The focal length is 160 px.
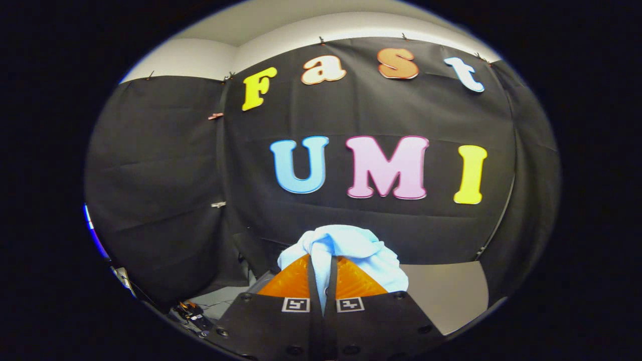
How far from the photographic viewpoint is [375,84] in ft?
1.908

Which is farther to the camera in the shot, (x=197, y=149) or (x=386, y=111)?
(x=197, y=149)

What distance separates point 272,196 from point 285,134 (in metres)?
0.406

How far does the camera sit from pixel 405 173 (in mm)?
634

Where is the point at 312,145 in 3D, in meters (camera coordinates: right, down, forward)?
(-0.063, -0.228, 0.758)

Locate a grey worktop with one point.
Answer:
(447, 296)

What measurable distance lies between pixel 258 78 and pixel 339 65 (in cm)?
56.3

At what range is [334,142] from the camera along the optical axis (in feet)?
2.353

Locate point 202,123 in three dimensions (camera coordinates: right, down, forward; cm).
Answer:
(-86.3, -51.1, 81.9)

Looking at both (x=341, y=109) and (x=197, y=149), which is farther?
(x=197, y=149)

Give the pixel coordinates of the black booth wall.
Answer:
(165, 201)

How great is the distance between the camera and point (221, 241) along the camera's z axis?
3.335 feet

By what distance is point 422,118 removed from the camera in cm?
55.0

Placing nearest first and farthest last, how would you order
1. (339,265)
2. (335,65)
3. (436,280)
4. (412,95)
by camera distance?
(339,265) < (436,280) < (412,95) < (335,65)

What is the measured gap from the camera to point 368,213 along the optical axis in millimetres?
731

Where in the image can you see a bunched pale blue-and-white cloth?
[346,250]

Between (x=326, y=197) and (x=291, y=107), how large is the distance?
1.869ft

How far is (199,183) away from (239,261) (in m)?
0.801

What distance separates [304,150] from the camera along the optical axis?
780 millimetres

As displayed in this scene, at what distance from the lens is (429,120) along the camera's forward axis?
539 mm
